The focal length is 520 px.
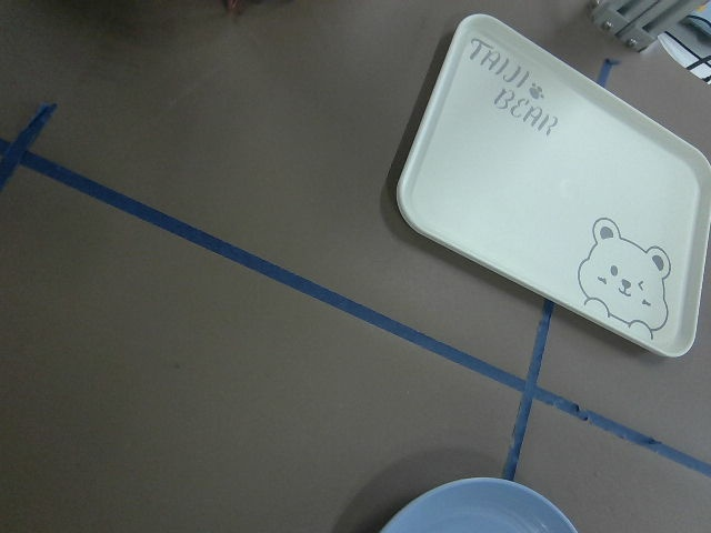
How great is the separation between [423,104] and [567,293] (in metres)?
0.201

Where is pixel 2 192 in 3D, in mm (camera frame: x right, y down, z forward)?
(-218, -47, 317)

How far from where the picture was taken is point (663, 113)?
52.9 centimetres

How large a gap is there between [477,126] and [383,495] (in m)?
0.305

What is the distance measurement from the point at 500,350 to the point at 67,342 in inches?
12.04

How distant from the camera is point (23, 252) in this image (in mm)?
315

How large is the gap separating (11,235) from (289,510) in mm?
244

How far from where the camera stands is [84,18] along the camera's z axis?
356 millimetres

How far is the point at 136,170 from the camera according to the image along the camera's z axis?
34.6 centimetres

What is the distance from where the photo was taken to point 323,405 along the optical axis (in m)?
0.355

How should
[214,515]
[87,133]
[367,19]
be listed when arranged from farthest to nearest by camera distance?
[367,19]
[87,133]
[214,515]

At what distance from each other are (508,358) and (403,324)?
0.305 feet

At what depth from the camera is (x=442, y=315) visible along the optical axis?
399mm

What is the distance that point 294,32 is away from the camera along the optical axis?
40.7 cm

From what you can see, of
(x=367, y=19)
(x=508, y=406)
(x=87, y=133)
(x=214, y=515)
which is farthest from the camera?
(x=367, y=19)

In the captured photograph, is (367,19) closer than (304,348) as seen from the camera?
No

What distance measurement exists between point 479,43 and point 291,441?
1.223 ft

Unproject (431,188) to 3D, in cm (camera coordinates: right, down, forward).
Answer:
(6.1, -6.6, 41.6)

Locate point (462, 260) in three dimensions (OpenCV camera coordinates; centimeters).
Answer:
(8.6, -0.7, 41.5)

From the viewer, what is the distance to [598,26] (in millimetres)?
523

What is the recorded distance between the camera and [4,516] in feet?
0.934

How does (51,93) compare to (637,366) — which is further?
(637,366)
